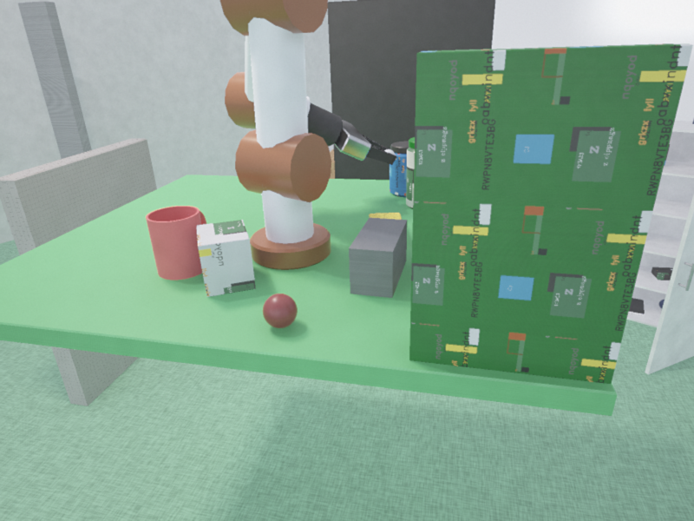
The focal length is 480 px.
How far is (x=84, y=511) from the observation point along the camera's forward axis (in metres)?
1.340

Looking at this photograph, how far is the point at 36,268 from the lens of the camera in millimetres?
785

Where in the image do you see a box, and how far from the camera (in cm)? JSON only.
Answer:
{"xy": [225, 258], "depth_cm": 66.1}

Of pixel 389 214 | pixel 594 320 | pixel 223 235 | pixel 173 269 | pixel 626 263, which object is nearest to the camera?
pixel 626 263

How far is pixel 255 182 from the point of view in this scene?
0.727 metres

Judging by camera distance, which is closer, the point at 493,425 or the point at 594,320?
the point at 594,320

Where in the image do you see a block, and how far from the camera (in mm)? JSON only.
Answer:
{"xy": [378, 257], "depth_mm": 636}

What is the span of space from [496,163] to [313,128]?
1.790 ft

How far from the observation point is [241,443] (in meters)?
1.553

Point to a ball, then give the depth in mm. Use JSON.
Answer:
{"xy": [279, 310], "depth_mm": 571}

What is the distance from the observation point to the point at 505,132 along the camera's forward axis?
40.6 cm

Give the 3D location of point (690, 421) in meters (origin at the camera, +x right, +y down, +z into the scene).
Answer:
(1.130, 0.529, 1.573)

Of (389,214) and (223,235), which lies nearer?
(223,235)

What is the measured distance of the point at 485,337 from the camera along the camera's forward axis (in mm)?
491

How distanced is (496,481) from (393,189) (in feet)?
3.008

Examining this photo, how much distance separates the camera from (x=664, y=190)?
2088 mm

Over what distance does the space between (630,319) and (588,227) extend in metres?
2.035

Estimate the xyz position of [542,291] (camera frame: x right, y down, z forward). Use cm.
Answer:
(18.6, 2.9, 45.6)

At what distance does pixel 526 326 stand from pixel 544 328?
1.7 cm

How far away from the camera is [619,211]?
410 mm
